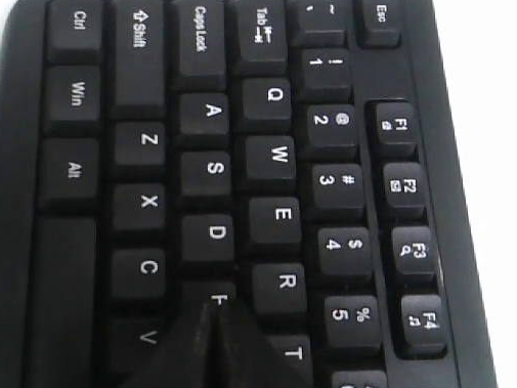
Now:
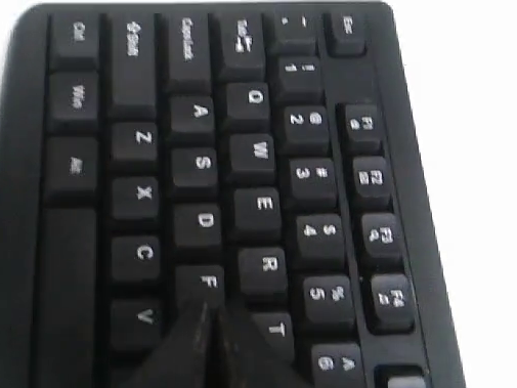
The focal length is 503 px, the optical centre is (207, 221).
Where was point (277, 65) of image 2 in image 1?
[301, 57]
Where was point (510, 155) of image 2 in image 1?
out of view
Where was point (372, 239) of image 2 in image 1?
[403, 254]
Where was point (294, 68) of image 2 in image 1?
[319, 61]
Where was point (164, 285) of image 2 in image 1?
[170, 303]
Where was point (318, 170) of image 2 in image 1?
[345, 177]
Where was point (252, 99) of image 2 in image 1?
[271, 97]
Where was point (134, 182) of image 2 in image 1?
[138, 190]
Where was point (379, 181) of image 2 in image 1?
[412, 190]
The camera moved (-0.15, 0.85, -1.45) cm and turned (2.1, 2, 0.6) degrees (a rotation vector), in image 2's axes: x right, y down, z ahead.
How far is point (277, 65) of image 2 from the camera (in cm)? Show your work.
Same point in image 1: (301, 57)
Lens distortion: small
Without the rotation = (301, 57) rotated by (-2.1, -2, -0.6) degrees = (280, 77)
Shift in y = 77 - 65 = 12 px
Pixels from centre = 77 - 221 = -144 px
Depth = (focal length × move down - pixels from centre × move ahead) / shift = (503 × 0.85 - (-144) × (-1.45)) / 12 = (427.55 - 208.8) / 12 = 218.75 / 12 = 18.2 cm
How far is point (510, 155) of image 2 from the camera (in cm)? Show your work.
Same point in image 1: out of view, so can't triangulate
Depth by eye ≈ 19.7 cm
